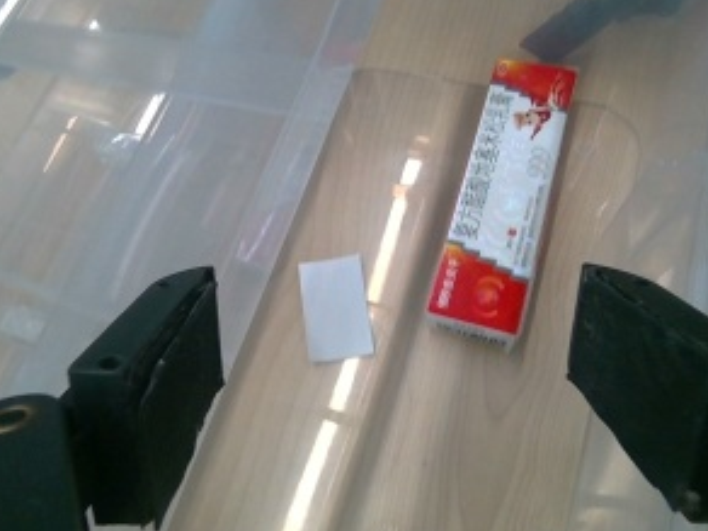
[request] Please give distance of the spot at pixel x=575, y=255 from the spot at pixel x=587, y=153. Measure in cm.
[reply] 5.8 centimetres
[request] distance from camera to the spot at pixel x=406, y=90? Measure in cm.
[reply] 30.7 centimetres
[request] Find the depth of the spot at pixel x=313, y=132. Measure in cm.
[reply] 30.6 centimetres
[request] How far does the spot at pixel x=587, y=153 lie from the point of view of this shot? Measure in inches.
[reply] 10.8 inches
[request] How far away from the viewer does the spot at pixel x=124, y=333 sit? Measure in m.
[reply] 0.074 metres
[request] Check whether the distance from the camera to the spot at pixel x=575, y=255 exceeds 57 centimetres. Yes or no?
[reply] No
